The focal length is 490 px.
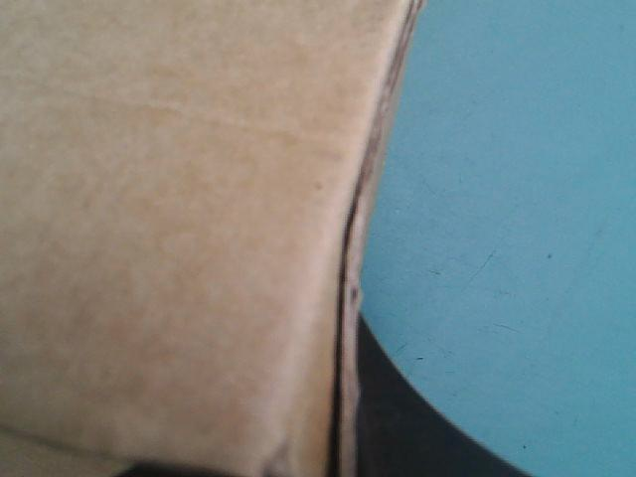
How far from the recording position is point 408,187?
0.329 m

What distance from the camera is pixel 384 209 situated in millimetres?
327

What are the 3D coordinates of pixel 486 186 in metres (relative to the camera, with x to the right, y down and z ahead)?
(0.112, -0.019, 0.327)

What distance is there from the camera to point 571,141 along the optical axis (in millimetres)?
330

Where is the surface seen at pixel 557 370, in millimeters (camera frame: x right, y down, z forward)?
(149, 96, 307)

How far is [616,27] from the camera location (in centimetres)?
34.0

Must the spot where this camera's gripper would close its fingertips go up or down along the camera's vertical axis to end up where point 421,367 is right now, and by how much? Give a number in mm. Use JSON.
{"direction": "down", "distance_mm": 63}

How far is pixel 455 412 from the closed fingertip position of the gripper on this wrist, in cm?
21.8

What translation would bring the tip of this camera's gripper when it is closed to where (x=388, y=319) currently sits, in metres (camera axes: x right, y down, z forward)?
(0.044, 0.035, 0.193)

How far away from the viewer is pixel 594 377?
1.004ft

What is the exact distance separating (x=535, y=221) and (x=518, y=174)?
0.107 ft

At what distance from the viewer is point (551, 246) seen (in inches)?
12.60

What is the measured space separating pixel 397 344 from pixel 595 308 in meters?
0.127

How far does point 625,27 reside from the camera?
0.339 m

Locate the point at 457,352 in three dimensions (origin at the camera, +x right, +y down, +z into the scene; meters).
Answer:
(0.088, 0.086, 0.310)

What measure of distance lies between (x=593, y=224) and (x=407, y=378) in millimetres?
157

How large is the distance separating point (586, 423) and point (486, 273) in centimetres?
10.6

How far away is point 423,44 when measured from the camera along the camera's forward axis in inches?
13.49

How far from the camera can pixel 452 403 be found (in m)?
0.304

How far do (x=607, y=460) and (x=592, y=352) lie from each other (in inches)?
2.52

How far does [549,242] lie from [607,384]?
0.302 feet
